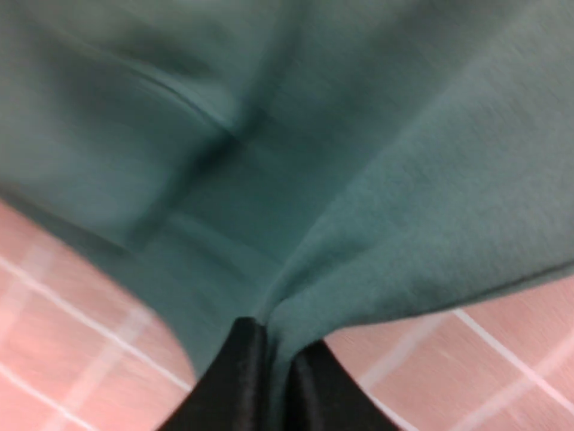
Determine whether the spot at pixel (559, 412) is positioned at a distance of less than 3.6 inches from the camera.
no
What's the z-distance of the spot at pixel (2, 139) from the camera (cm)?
about 15.6 centimeters
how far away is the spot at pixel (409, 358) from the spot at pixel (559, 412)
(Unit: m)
about 0.058 meters
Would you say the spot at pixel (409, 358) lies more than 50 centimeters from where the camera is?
no
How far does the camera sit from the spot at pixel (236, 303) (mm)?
about 183 millimeters
